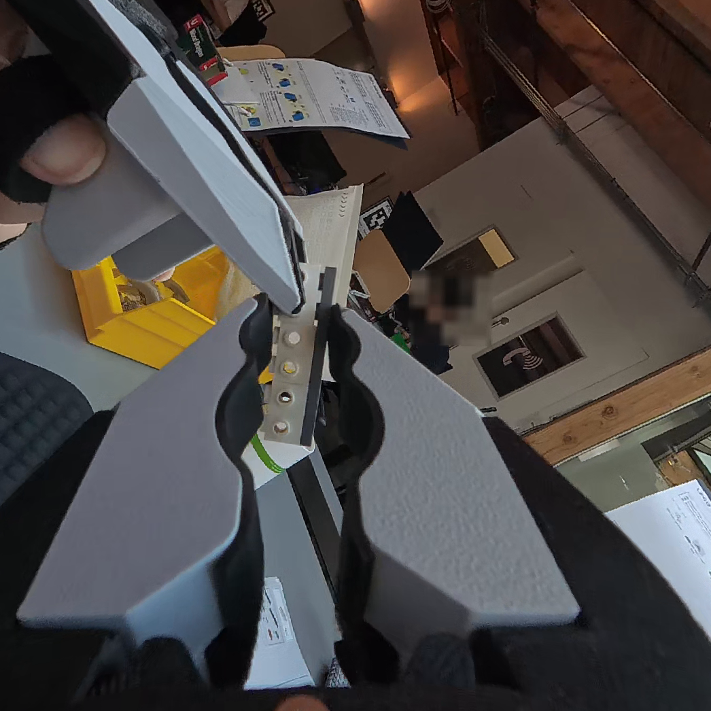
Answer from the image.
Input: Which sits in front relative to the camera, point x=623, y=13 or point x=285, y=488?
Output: The nearer one is point x=285, y=488.
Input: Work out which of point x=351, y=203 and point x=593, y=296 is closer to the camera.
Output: Point x=351, y=203, by the look of it.
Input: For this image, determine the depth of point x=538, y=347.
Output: I'd say 5.08 meters.
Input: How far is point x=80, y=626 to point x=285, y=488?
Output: approx 0.72 meters
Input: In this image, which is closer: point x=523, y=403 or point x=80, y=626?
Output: That would be point x=80, y=626.
